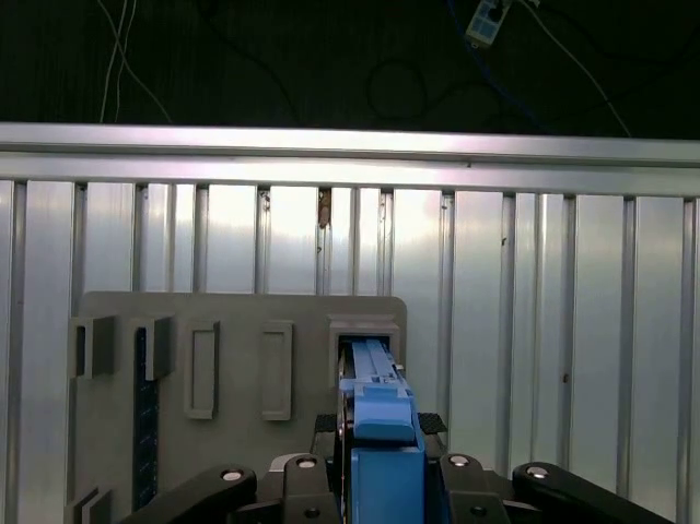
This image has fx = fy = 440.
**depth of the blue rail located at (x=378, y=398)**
It's roughly 0.138m from the lens.

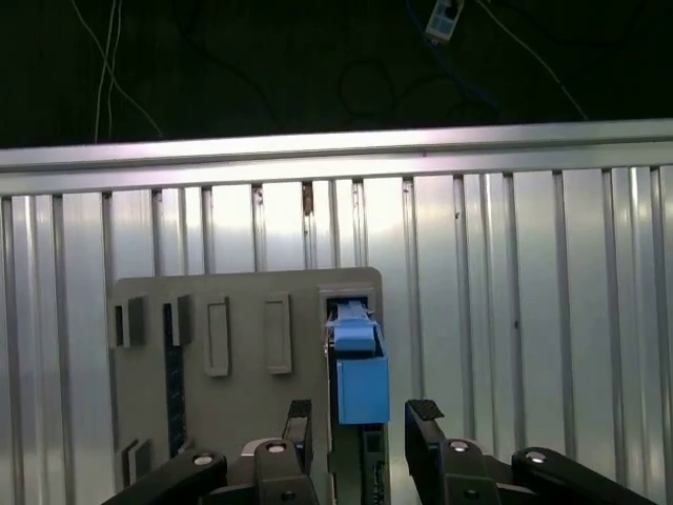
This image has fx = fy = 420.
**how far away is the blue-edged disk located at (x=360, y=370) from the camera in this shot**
That's 0.168m.

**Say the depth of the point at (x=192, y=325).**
About 0.315m from the camera.

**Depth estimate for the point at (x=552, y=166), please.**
It's roughly 0.325m from the lens.

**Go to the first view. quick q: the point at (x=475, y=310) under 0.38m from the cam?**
yes

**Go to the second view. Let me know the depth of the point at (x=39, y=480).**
I'd say 0.325m.

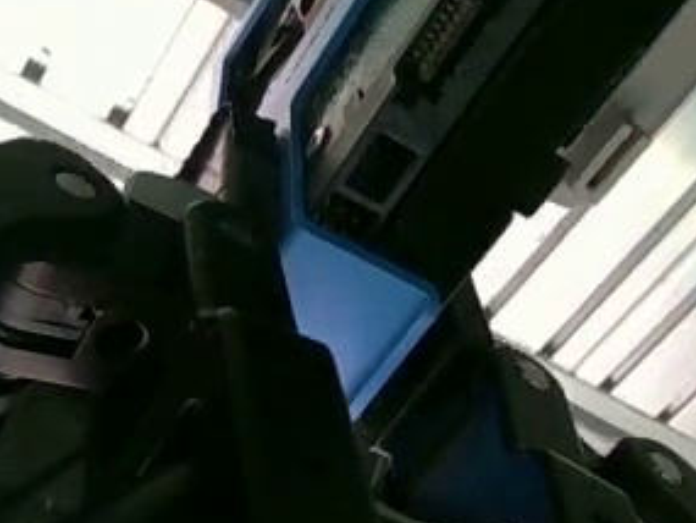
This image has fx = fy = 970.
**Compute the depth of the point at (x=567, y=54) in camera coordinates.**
Roughly 0.108m.

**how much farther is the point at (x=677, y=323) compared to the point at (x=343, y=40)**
That's about 0.346m.

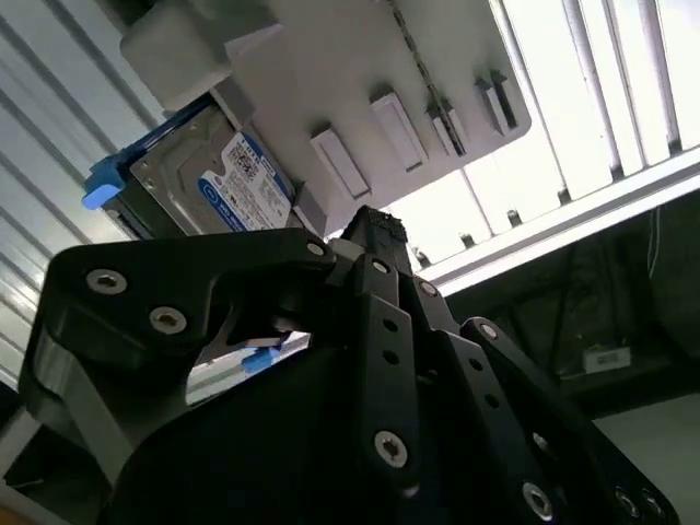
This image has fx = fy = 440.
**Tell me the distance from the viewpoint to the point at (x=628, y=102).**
I'd say 0.292m.

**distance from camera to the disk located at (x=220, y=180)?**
The depth is 0.222m.

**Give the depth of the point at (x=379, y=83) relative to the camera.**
Looks like 0.283m.

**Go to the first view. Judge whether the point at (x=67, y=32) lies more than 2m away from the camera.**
no

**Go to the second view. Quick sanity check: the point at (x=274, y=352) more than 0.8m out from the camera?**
no

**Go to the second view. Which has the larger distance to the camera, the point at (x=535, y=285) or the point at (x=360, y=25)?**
The point at (x=360, y=25) is further.

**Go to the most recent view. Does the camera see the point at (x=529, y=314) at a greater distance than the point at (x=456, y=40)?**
yes

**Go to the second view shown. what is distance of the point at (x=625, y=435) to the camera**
Somewhere near 0.324m.

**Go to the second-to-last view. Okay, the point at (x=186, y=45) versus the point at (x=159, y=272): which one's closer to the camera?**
The point at (x=159, y=272) is closer to the camera.

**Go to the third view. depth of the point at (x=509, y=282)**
Close to 0.468m.

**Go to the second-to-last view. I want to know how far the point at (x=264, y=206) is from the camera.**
The depth is 0.125m.

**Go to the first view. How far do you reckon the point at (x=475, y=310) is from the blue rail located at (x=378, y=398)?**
It comes to 0.160m.

